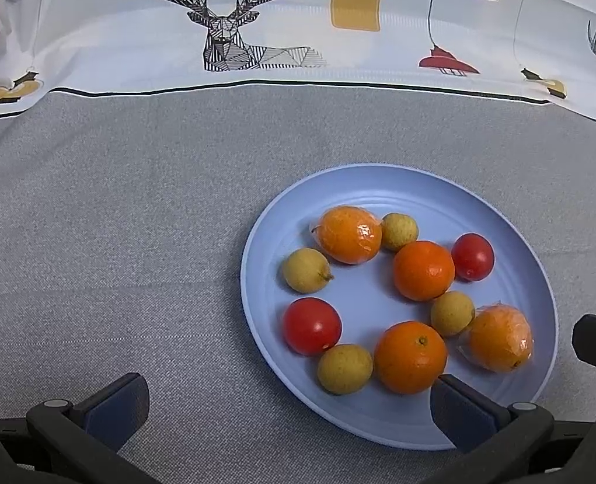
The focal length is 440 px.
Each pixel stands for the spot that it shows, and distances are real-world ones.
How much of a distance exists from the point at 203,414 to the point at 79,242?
0.141 meters

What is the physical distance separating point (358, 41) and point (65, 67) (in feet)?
1.051

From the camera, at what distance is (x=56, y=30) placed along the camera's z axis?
40.7 centimetres

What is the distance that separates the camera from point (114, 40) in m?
0.413

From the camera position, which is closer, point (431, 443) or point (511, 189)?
point (431, 443)

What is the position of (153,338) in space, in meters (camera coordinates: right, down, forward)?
(-0.081, 0.053, 0.229)

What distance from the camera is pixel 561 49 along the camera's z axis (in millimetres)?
522

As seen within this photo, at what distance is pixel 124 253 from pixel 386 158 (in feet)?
0.705

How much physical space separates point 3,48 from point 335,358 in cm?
46.7

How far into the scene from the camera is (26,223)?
0.866 ft

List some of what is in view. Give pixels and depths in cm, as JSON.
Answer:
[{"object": "grey cloth", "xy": [71, 233], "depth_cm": 26.4}, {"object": "light blue plate", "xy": [378, 415], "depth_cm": 20.9}]

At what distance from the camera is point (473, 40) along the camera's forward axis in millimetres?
503

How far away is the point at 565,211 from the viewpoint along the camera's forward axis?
0.340 metres

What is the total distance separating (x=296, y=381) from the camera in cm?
21.5

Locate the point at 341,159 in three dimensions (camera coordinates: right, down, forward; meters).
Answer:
(0.035, -0.065, 0.341)

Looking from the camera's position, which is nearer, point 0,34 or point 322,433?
point 322,433

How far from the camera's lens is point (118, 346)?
0.222 meters

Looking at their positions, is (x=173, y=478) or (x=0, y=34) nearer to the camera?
(x=173, y=478)
